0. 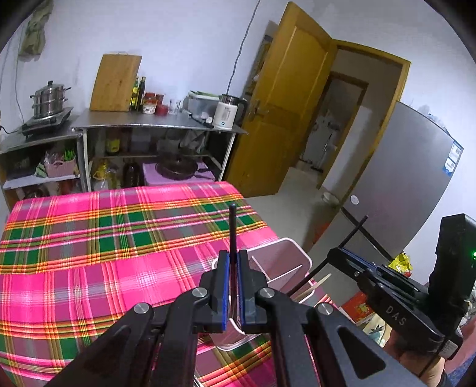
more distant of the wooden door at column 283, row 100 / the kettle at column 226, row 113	The wooden door.
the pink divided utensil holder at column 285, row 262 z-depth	296 mm.
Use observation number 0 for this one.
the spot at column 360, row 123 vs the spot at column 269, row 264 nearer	The spot at column 269, row 264.
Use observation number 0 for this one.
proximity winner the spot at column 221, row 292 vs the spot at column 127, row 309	The spot at column 221, row 292.
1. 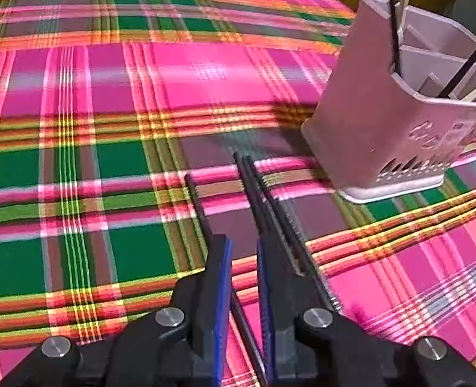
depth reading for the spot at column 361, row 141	273 mm.
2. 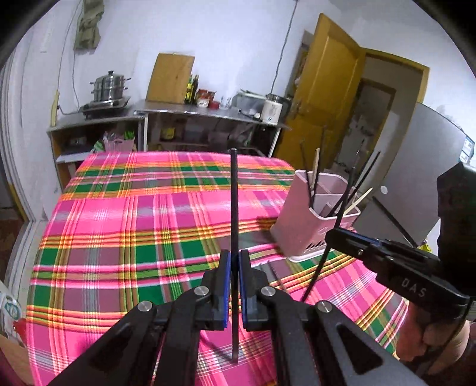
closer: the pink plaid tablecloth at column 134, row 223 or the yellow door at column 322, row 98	The pink plaid tablecloth.
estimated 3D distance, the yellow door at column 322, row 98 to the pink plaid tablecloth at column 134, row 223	1796 mm.
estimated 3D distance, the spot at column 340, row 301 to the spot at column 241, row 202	307 mm.
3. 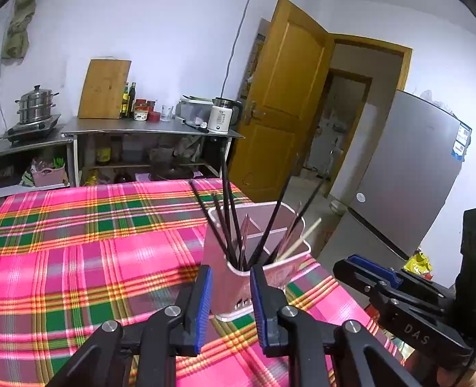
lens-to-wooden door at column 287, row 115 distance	1725 mm.
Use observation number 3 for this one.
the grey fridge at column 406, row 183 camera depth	812 mm.
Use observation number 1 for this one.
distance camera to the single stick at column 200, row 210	253 mm.
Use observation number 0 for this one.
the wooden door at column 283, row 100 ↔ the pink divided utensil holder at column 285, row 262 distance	1515 mm.
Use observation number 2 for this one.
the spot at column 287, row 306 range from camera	68 mm.
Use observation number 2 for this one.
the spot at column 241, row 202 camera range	429 mm.
